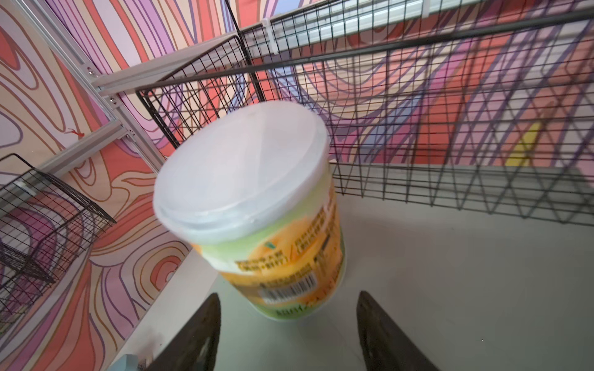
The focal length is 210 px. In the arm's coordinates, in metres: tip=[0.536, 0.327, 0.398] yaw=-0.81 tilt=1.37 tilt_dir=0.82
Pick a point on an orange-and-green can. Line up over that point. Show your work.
Orange-and-green can: pixel (257, 209)
Spot straight below the gripper: (282, 303)
Gap right in the image ≈ 0.008 m (measured in the arm's xy plane; from this camera angle, the point appears left of the landing spot)
Gap up in the image ≈ 0.002 m
Image right, in the arm's axes = (cos(yaw), sin(yaw)) = (cos(-0.81), sin(-0.81)) = (0.689, -0.724)
Image up, in the arm's axes = (-sin(yaw), cos(yaw)) = (0.724, 0.689)
Move = gap right * image right + gap up * image up = 0.008 * (0.689, -0.724) + 0.002 * (0.724, 0.689) = (0.007, -0.004) m
Goal = tip + move = (0.536, 0.327) + (0.007, -0.004) = (0.543, 0.323) m
Length of the move = sqrt(0.007^2 + (-0.004)^2) = 0.008 m
Lined up already (within 0.02 m)? 0.008 < 0.02, so yes
